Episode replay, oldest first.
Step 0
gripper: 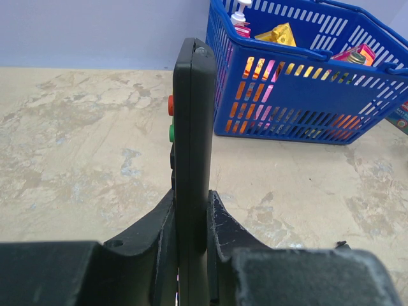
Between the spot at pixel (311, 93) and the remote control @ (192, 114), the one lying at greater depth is the spot at pixel (311, 93).
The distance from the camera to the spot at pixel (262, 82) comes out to 38.5 cm.
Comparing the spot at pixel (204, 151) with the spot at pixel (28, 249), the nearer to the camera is the spot at pixel (28, 249).
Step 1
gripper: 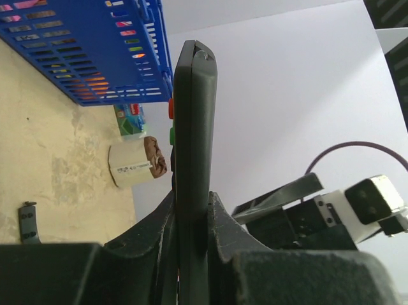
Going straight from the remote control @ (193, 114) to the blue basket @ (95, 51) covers 36.2 cm.
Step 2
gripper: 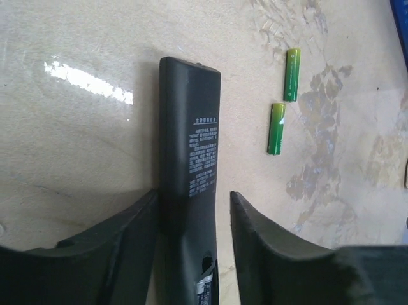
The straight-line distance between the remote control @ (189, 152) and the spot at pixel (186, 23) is 7.8 cm.
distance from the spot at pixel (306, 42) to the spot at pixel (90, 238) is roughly 23.2 cm
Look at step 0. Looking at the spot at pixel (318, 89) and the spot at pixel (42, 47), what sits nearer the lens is the spot at pixel (318, 89).
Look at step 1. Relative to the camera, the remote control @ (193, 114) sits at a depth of 8.0 cm.
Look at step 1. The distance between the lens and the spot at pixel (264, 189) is 81.0 cm.
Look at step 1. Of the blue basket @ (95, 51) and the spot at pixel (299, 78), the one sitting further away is the spot at pixel (299, 78).
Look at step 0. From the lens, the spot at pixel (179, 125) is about 8.2 cm away.
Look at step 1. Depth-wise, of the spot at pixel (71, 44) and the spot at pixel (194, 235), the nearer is the spot at pixel (194, 235).
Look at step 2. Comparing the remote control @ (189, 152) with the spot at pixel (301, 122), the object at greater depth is the spot at pixel (301, 122).
